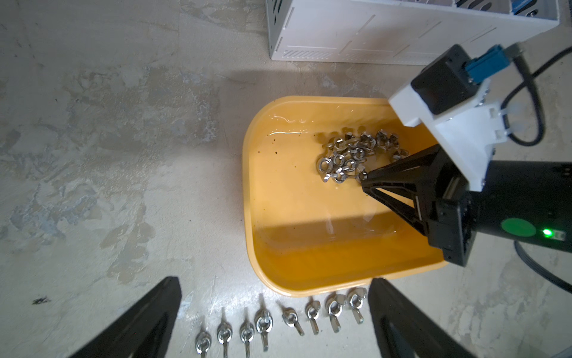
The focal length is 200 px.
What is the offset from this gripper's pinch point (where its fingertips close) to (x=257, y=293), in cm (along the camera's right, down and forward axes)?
(-2.3, 7.7, 13.4)

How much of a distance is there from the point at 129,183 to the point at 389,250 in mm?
294

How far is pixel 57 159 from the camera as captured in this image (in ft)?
0.61

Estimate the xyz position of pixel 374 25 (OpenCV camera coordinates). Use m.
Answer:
(0.095, -0.135, 0.194)

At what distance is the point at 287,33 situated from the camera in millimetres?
199

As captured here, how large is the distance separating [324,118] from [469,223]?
152 millimetres

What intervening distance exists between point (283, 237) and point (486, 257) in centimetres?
33.9

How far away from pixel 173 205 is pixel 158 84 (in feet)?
0.40

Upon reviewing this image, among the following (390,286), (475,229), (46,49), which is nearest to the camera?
(390,286)

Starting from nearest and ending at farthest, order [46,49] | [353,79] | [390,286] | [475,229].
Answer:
[390,286], [475,229], [46,49], [353,79]

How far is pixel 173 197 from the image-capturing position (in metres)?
0.21

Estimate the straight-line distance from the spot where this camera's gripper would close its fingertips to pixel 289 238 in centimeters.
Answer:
14.4

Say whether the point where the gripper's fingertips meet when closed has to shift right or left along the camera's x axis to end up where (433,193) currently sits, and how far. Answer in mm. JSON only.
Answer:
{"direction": "right", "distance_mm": 128}

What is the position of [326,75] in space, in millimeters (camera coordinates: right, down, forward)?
(64, -120, 260)

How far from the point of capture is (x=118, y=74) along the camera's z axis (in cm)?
20.3

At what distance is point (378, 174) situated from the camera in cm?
21.9

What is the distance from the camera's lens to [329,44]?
223 millimetres

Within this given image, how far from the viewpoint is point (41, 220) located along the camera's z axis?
0.18m

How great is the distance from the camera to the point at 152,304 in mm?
72

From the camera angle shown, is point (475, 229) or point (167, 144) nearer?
point (475, 229)

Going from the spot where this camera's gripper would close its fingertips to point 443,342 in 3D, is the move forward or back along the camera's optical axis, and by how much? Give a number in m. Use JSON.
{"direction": "back", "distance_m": 0.034}

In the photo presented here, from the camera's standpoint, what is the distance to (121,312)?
0.20 metres

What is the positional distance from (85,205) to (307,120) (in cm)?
23.8

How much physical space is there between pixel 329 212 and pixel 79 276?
0.867 feet

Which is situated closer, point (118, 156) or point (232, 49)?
point (118, 156)

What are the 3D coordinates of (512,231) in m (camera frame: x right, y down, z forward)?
(0.164, 0.038, 0.139)

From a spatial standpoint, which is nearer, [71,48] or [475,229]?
[475,229]
